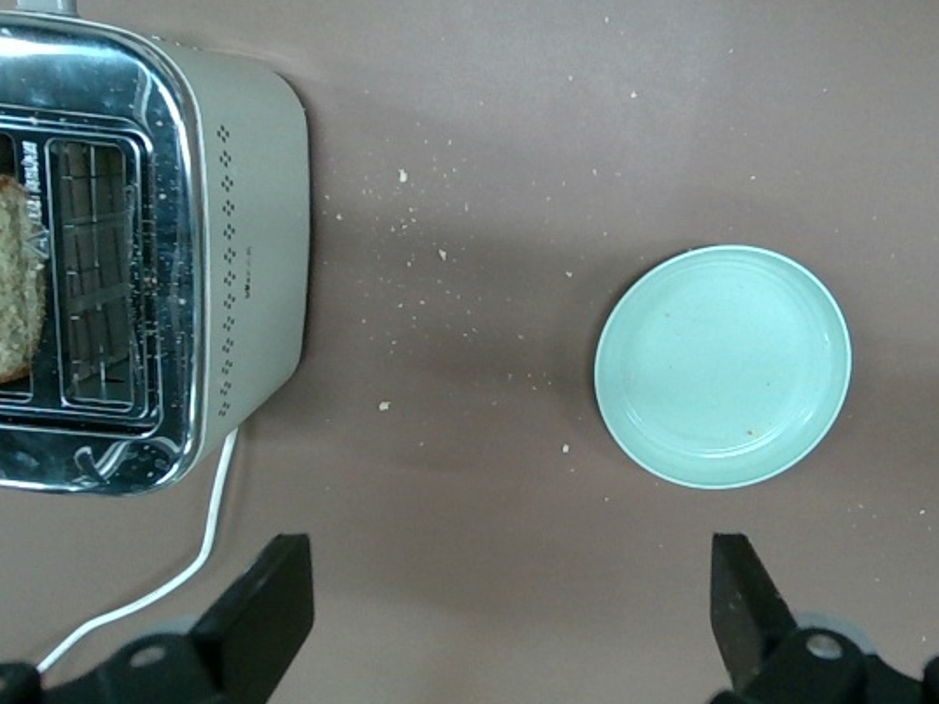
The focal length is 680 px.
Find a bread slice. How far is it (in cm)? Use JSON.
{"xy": [16, 268], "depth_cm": 33.8}
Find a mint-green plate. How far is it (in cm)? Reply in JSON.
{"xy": [723, 353], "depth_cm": 53.5}
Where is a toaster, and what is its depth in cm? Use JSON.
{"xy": [156, 154], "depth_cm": 32.3}
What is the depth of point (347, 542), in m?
0.575
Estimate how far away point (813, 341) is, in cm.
52.9
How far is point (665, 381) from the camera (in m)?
0.539
